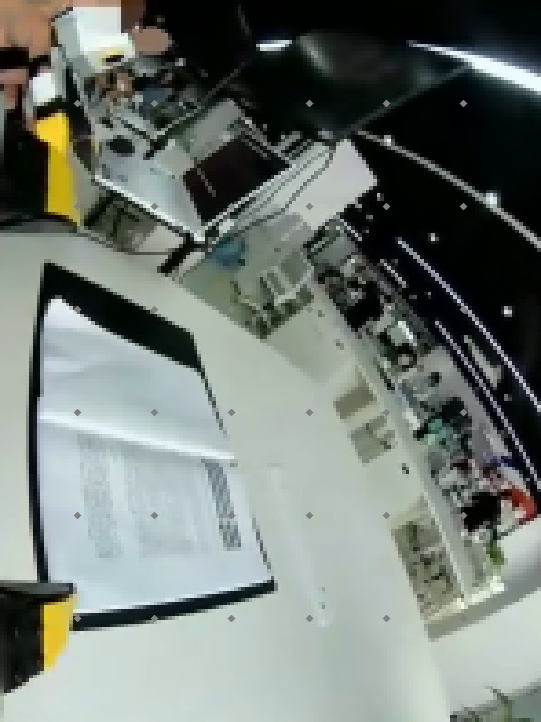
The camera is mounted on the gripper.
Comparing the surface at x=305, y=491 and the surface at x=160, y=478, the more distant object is the surface at x=305, y=491.
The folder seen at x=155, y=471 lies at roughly 0.368 m from the camera.
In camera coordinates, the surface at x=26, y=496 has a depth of 0.230 m.
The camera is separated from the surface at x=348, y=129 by 0.465 m.
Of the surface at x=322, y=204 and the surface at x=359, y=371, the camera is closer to the surface at x=359, y=371.
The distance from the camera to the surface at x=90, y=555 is 0.235 m.
